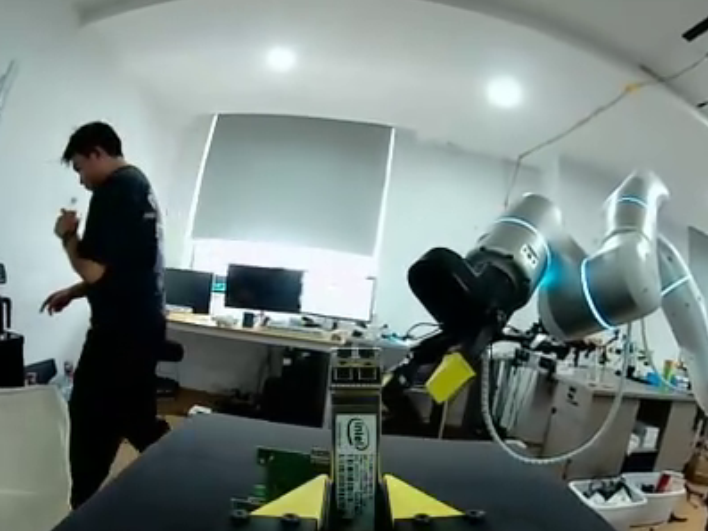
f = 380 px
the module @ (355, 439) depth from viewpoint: 0.3 ft.
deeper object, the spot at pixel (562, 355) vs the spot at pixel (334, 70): The spot at pixel (334, 70).
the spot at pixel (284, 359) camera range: 7.8 ft.
